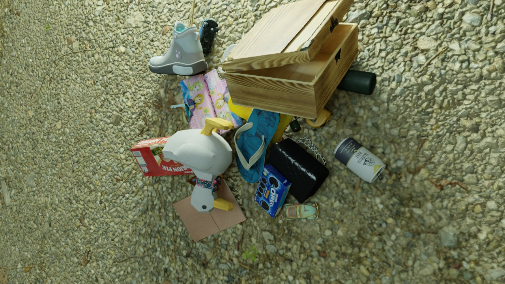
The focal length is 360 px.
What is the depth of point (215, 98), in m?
1.099
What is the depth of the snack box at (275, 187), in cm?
98.0
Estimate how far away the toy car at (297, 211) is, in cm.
97.2
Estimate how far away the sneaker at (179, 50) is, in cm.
114.3
